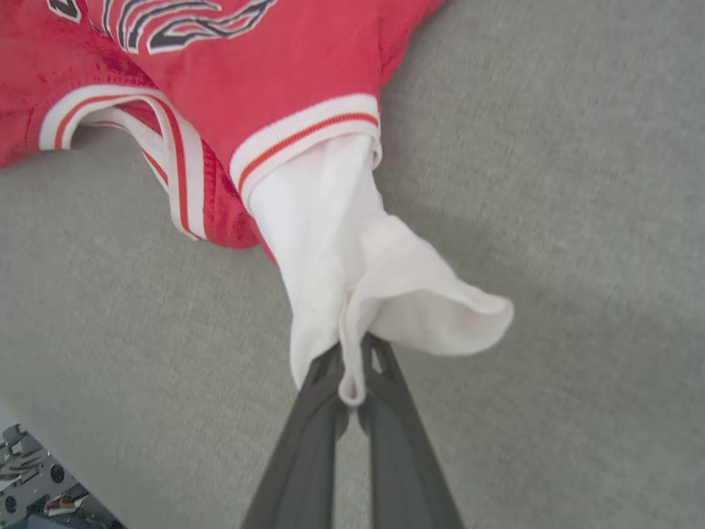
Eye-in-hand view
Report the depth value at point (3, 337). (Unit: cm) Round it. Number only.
24
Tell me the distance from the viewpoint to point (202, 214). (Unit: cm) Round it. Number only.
16
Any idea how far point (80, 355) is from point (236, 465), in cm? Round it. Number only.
12
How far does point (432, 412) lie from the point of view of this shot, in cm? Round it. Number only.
16
